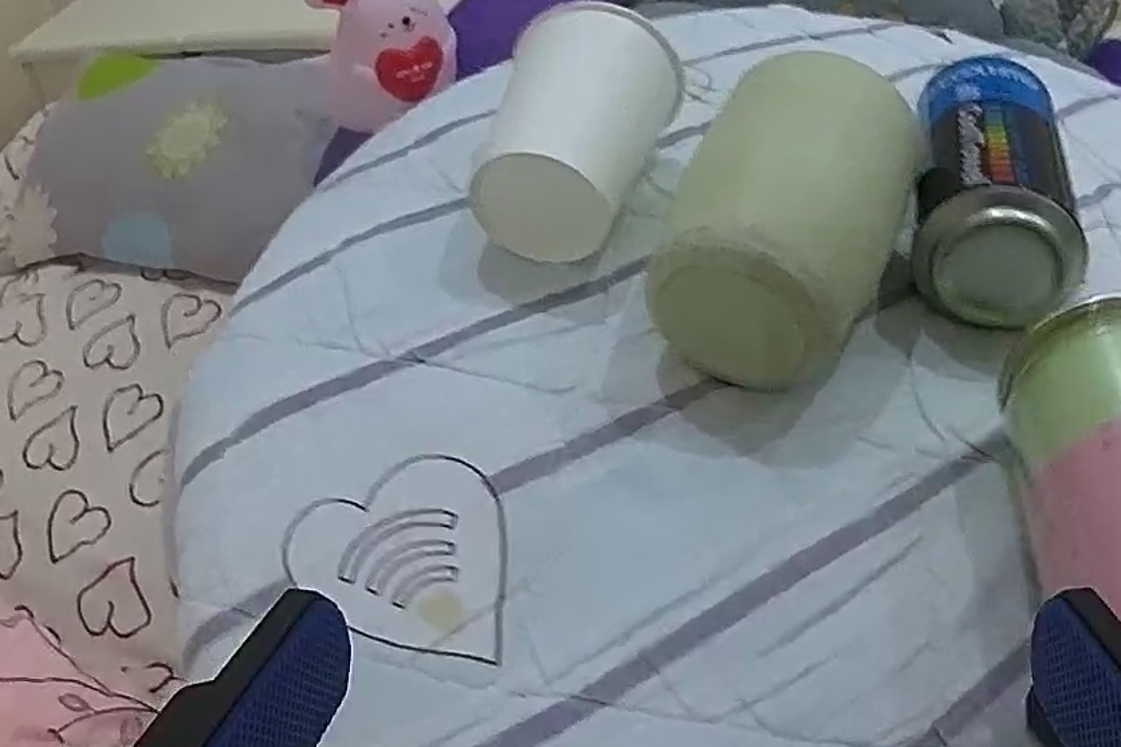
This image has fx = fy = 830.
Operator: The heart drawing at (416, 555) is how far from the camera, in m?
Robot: The depth is 0.21 meters.
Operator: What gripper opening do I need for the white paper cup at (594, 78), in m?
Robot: 0.06 meters or so.
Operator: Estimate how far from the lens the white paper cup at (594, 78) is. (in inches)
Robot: Approximately 11 inches.
